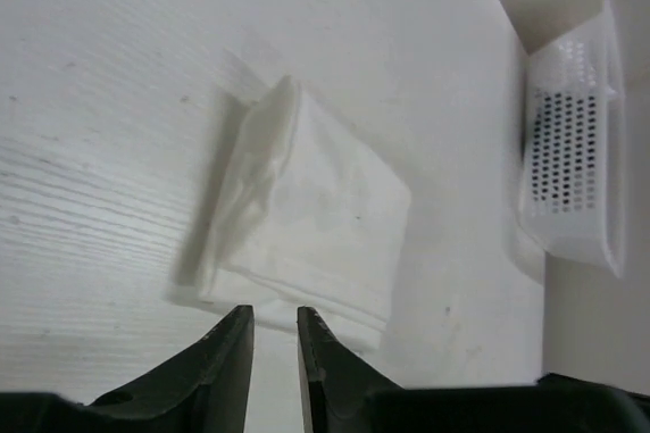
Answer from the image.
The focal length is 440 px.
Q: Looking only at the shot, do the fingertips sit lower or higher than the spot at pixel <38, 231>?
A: Lower.
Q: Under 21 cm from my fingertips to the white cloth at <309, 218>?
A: Yes.
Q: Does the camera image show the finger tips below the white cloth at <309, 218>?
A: Yes.
